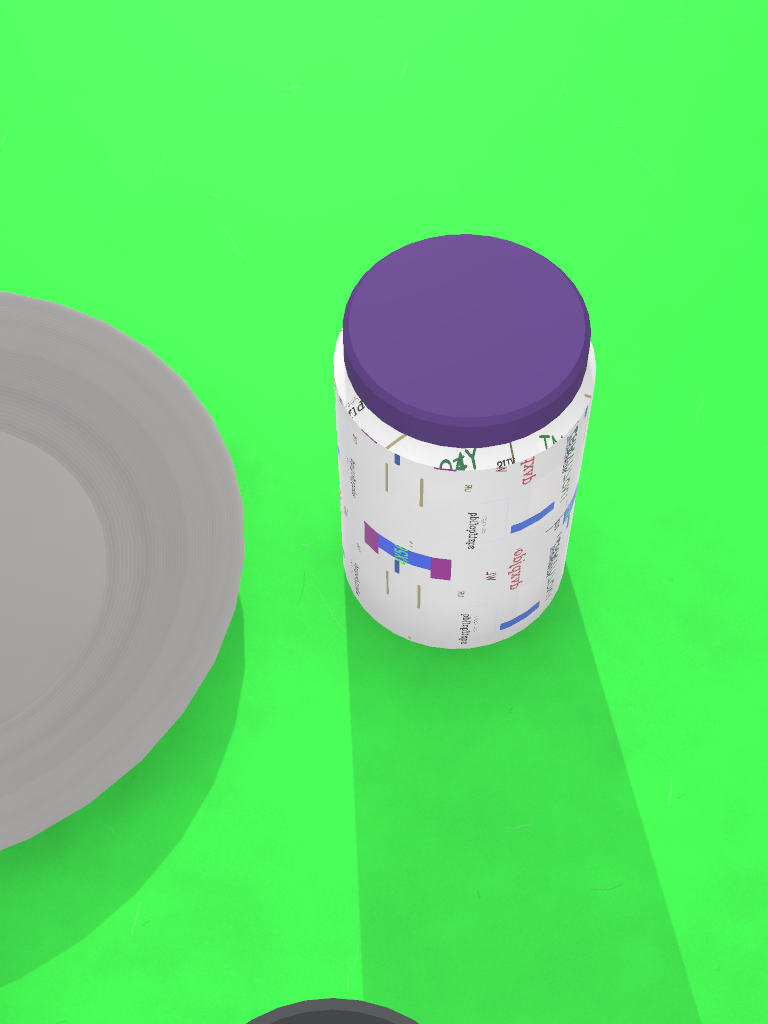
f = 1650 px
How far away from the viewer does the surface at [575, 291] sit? 51.9 cm
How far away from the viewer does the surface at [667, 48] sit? 78.6 cm
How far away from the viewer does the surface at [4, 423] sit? 66.1 cm
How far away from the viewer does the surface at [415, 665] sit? 60.6 cm
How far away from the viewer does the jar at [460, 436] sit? 49.7 cm
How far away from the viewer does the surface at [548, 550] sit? 57.0 cm
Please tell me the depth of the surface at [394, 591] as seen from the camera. 58.1 cm
